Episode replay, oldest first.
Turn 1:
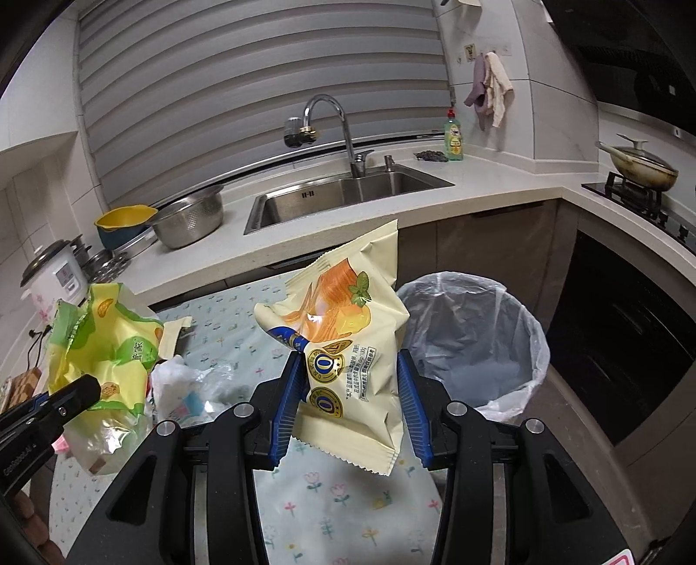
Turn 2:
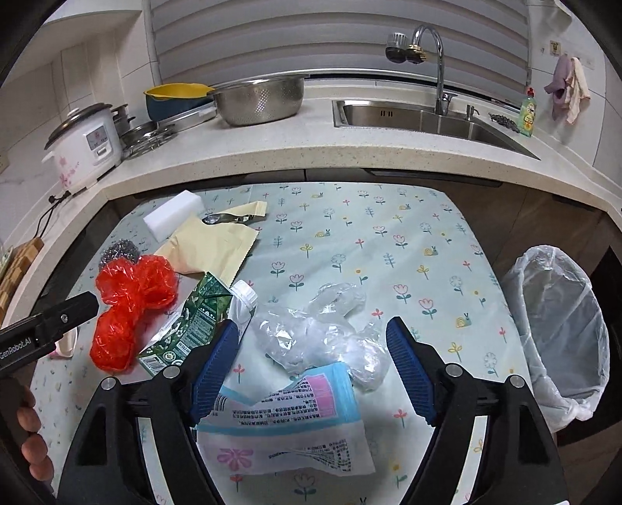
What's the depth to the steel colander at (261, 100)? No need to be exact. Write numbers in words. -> Forty-six centimetres
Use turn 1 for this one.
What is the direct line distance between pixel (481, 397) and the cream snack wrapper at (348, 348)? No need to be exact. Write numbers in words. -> Forty-two centimetres
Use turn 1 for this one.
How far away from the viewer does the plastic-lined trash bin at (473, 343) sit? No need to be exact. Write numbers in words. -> Forty-seven centimetres
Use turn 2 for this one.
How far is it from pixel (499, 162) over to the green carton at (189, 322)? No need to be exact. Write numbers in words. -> Fifty-four centimetres
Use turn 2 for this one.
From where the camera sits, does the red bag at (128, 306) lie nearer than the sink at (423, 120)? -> Yes
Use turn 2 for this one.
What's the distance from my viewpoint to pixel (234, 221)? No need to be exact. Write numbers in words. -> Twenty-nine centimetres
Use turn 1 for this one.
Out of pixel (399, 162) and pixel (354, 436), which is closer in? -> Pixel (354, 436)
